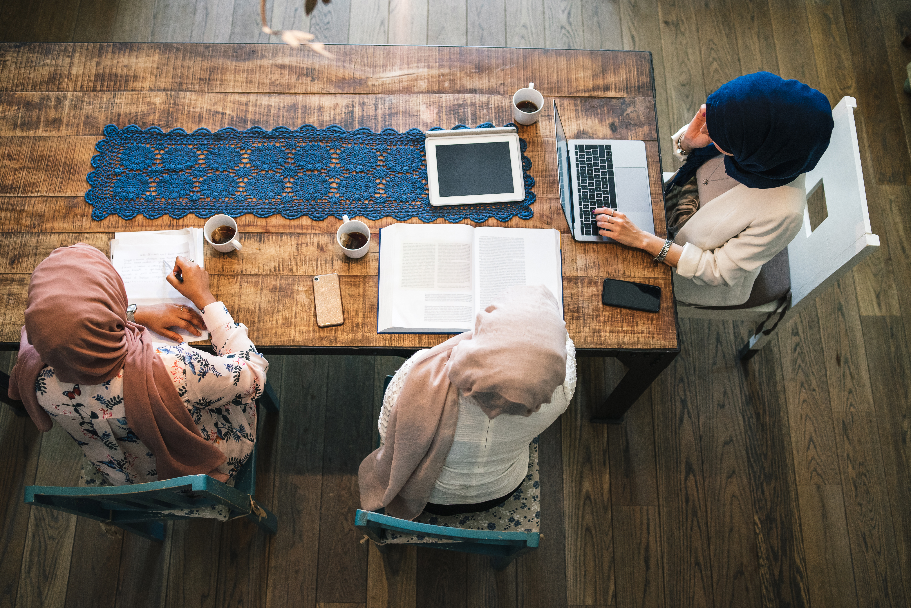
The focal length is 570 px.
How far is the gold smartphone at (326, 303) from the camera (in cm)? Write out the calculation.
Opposite edges: (324, 274), (331, 326)
Real size across the view ~ 13.1 cm
Apparent size = sqrt((331 - 324)**2 + (326 - 274)**2) = 52 px
Distance = focal length * real size / apparent size = 570 * 13.1 / 52 = 143.6 cm
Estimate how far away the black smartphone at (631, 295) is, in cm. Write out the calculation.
Opposite edges: (602, 291), (660, 300)
Real size across the view ~ 14.9 cm
Apparent size = sqrt((660 - 602)**2 + (300 - 291)**2) = 59 px
Distance = focal length * real size / apparent size = 570 * 14.9 / 59 = 143.9 cm
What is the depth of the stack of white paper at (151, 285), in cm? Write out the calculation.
Opposite edges: (187, 227), (187, 342)
Real size across the view ~ 29.8 cm
Apparent size = 342 - 227 = 115 px
Distance = focal length * real size / apparent size = 570 * 29.8 / 115 = 147.7 cm
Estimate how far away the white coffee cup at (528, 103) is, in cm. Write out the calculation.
Opposite edges: (529, 83), (529, 125)
Real size across the view ~ 11.7 cm
Apparent size = 125 - 83 = 42 px
Distance = focal length * real size / apparent size = 570 * 11.7 / 42 = 158.8 cm
